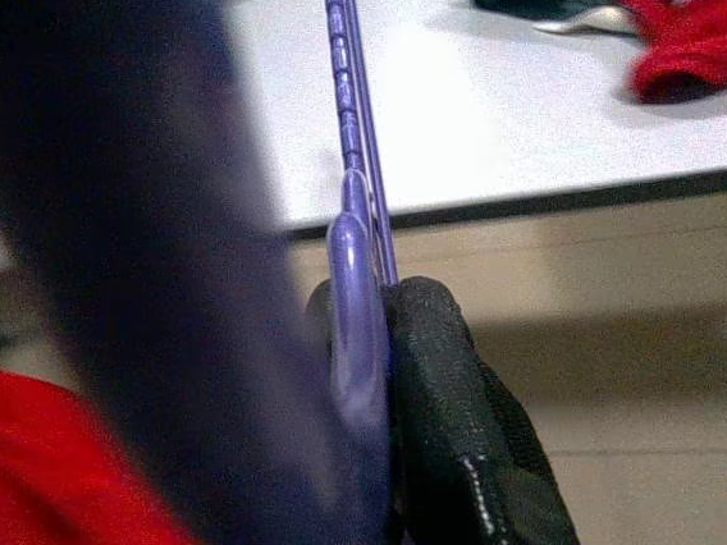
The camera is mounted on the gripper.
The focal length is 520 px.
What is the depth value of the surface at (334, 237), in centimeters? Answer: 7.1 cm
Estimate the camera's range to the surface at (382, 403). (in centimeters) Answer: 6.3 cm
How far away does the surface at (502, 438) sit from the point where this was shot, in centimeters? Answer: 6.1 cm
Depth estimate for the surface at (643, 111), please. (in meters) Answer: 0.291 m
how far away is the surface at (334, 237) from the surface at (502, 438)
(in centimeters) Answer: 3.3 cm
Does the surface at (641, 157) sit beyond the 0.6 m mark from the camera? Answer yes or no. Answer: no
